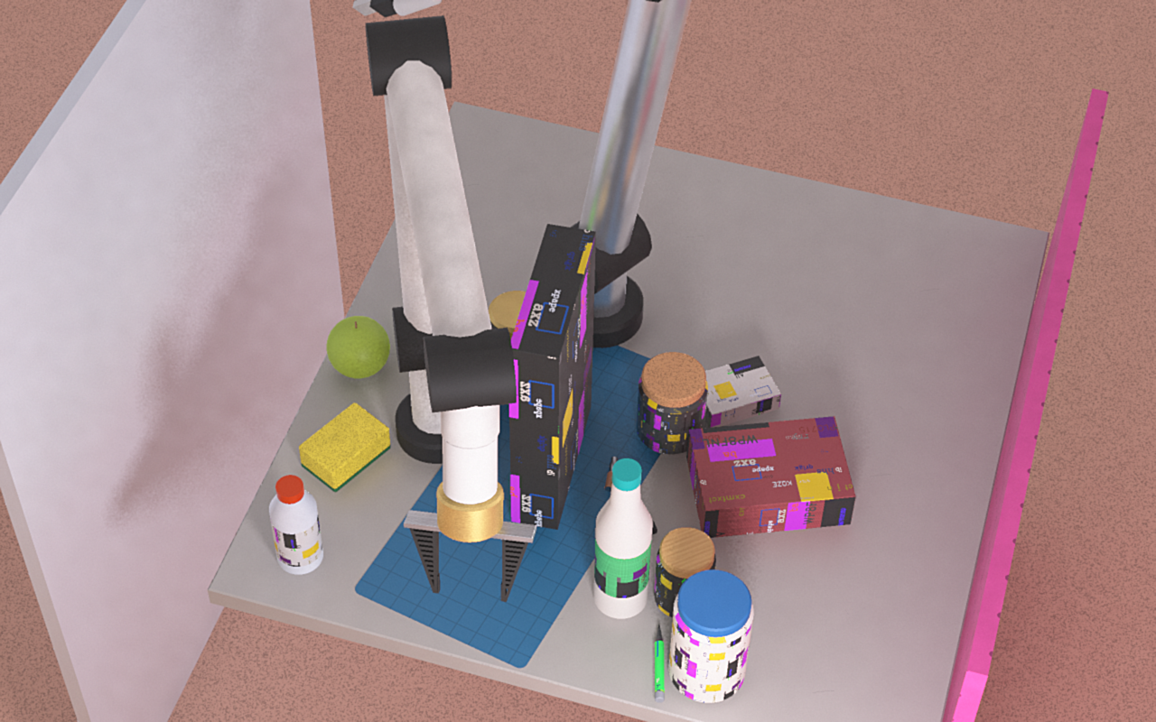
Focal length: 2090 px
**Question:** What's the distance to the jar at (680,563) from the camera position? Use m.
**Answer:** About 2.2 meters.

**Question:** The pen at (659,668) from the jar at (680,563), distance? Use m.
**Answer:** Approximately 0.1 meters.

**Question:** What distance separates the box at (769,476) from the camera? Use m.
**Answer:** I'd say 2.4 meters.

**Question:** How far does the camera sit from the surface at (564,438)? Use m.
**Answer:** Estimated at 2.3 meters.

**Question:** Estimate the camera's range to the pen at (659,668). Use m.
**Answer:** Roughly 2.2 meters from the viewpoint.

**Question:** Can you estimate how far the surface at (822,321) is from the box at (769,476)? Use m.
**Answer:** About 0.3 meters, straight-line.

